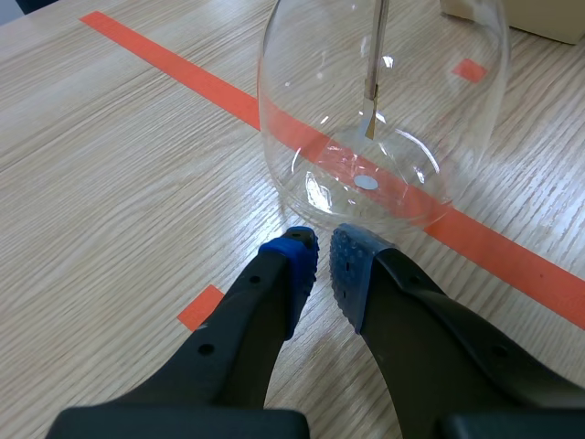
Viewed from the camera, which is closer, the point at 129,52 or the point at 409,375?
the point at 409,375

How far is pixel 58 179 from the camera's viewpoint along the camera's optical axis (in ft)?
0.682

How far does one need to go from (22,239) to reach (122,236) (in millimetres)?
56

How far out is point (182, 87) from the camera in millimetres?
248

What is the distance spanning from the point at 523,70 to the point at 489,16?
0.205 feet

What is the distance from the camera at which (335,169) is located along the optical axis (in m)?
0.187

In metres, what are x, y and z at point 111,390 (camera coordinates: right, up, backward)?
(-0.071, -0.063, -0.137)

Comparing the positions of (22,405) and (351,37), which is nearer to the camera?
(22,405)

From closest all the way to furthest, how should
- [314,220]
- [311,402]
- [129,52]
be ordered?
1. [311,402]
2. [314,220]
3. [129,52]

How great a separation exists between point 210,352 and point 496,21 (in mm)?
297

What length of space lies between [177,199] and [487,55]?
21.8 centimetres

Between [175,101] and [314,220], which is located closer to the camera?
[314,220]

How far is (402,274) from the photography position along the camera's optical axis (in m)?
0.090

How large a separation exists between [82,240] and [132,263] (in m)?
0.034

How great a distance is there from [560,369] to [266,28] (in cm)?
28.3

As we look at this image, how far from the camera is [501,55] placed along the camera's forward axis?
0.763 feet

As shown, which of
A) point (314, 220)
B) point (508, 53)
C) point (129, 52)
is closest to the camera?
point (314, 220)

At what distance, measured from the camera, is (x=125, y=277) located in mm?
165

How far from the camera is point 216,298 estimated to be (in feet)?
0.506

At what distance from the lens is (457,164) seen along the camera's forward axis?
183 millimetres

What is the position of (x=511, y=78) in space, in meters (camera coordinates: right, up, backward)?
(0.133, 0.092, -0.218)

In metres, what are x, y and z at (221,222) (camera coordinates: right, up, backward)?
(-0.036, 0.002, -0.178)

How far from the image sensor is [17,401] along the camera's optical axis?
5.45 inches
